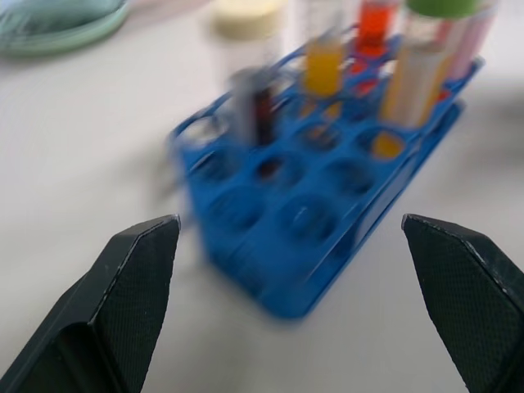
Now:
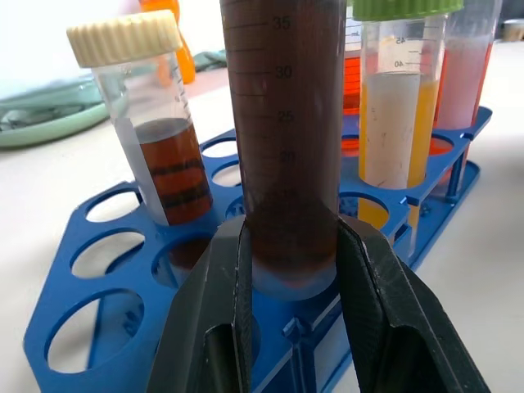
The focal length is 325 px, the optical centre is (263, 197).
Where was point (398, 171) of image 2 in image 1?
[414, 115]
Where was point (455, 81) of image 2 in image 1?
[461, 40]
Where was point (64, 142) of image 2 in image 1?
[80, 56]
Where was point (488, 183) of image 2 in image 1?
[468, 119]
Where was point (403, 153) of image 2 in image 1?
[420, 103]
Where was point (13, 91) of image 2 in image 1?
out of view
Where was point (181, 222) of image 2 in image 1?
[262, 146]
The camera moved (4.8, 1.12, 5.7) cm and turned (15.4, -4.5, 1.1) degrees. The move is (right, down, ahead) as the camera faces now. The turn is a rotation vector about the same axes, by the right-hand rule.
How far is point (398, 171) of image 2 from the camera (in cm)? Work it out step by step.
Same point in image 1: (414, 115)
Lens distortion: small
Corrected for the turn = (414, 115) rotated by (-15.4, 4.5, -1.1) degrees = (440, 199)
Shift in x = 440 - 398 = 42 px
Pixels from centre = 440 - 263 = 177 px
Depth = (focal length * move right - pixels from centre * move ahead) / shift = (325 * 4.8 - 177 * 5.7) / 42 = (1560 - 1008.9) / 42 = 551.1 / 42 = 13.1 cm
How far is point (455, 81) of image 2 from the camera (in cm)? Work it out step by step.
Same point in image 1: (461, 40)
Lens distortion: small
Corrected for the turn = (461, 40) rotated by (-15.4, 4.5, -1.1) degrees = (476, 129)
Shift in y = 129 - 81 = 48 px
Pixels from centre = 129 - 197 = -68 px
Depth = (focal length * move down - pixels from centre * move ahead) / shift = (325 * 1.12 - (-68) * 5.7) / 48 = (364 - (-387.6)) / 48 = 751.6 / 48 = 15.7 cm
